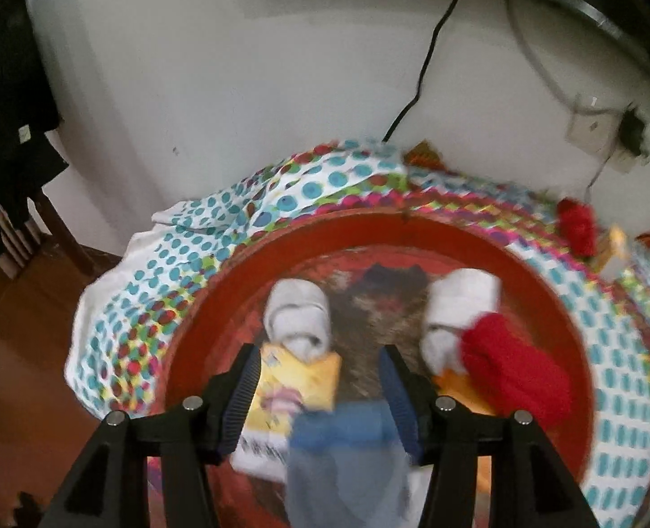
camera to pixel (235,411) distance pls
About 7.8 cm

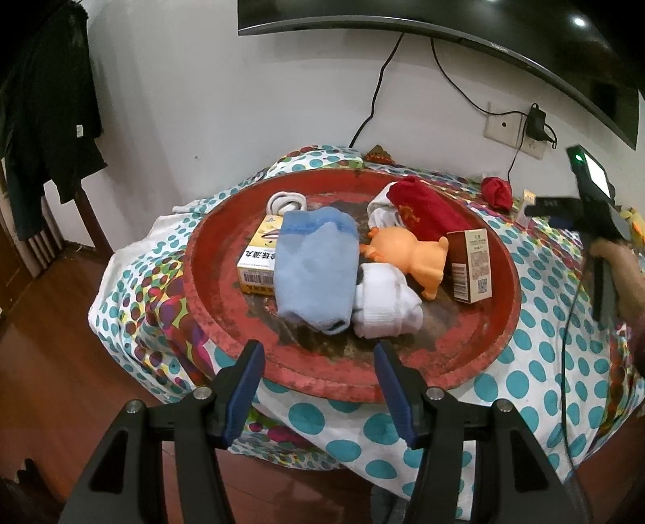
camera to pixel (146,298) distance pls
About 34.3 cm

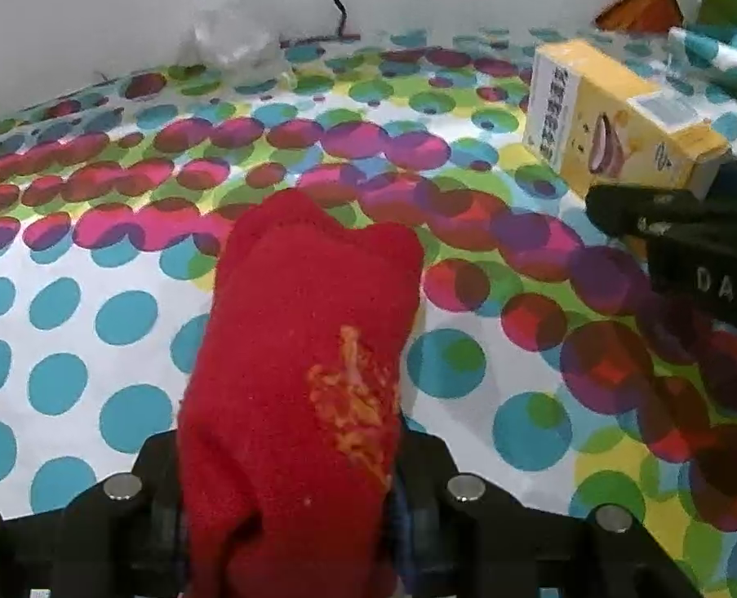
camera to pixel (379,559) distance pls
About 8.4 cm

